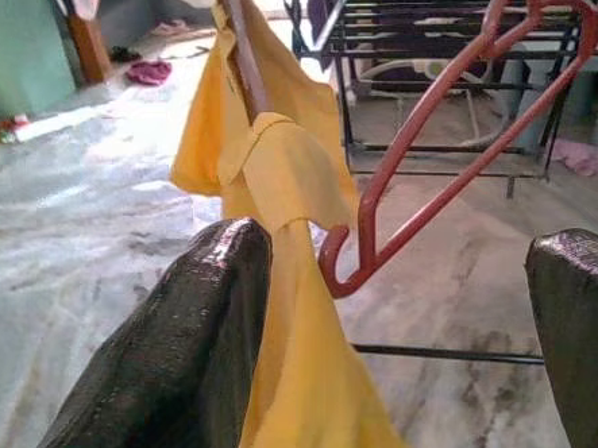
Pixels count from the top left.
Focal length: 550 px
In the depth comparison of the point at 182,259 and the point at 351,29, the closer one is the point at 182,259.
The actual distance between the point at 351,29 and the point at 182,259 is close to 120.5 cm.
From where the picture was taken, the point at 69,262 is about 137.1 cm away.
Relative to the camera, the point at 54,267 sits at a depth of 136.3 cm.
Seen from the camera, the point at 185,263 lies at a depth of 8.1 cm.
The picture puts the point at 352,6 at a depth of 119.0 cm.
